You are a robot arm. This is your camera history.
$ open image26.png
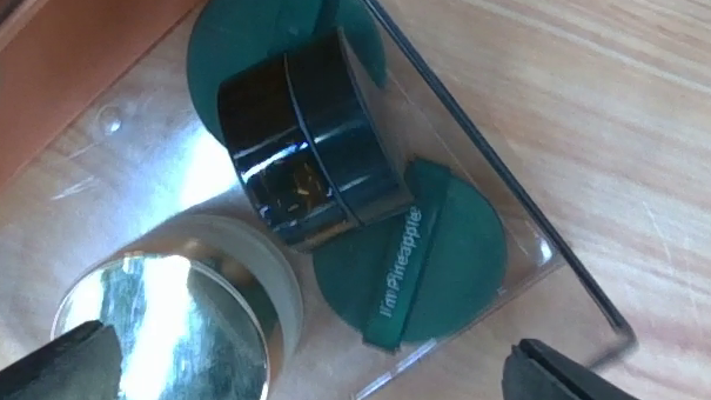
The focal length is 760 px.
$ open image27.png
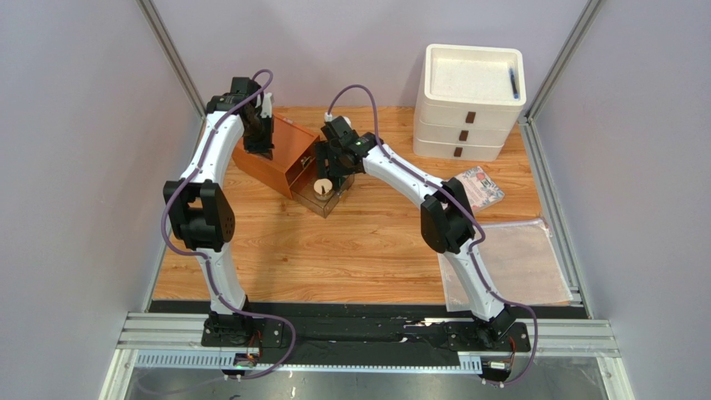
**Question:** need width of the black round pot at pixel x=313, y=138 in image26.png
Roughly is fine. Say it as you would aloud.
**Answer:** thirty-one millimetres

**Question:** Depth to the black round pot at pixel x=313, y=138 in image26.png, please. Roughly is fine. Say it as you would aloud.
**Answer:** one hundred fifty-eight millimetres

